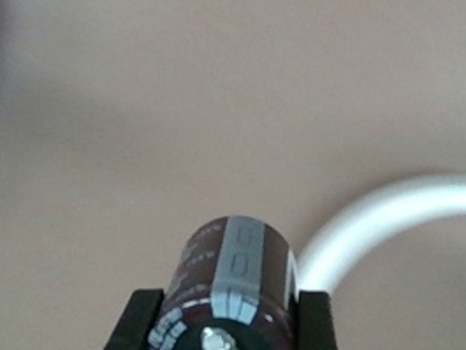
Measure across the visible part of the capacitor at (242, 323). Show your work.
Actual size ≈ 2.8 cm
Endpoints: (153, 325), (294, 323)
Size in pixels = √((294 - 153)² + (325 - 323)²) = 141 px
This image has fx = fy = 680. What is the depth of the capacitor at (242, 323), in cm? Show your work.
Distance = focal length · actual size / size in pixels = 680 · 2.8 / 141 = 13.5 cm
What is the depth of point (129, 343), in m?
0.135
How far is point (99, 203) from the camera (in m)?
0.319
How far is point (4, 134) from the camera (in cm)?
31.5
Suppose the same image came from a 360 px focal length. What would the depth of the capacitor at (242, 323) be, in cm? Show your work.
Distance = focal length · actual size / size in pixels = 360 · 2.8 / 141 = 7.1 cm
